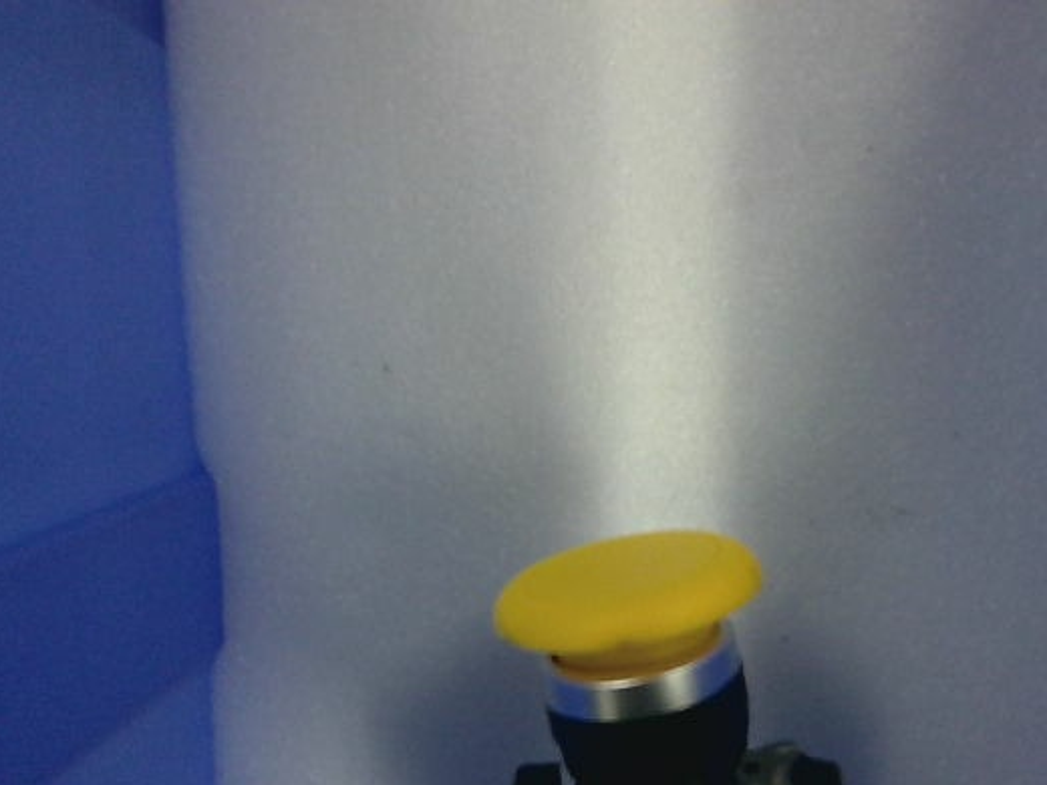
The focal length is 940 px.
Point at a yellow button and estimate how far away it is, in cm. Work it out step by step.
Location: (625, 604)
Opposite edges: (499, 631), (761, 579)
Size in pixels = √((761 - 499)² + (631 - 579)²) = 267 px
Real size ≈ 4.2 cm
Distance from the camera = focal length × real size / size in pixels = 940 × 4.2 / 267 = 14.8 cm
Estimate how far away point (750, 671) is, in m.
0.178
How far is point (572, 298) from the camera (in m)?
0.167
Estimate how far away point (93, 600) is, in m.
0.132
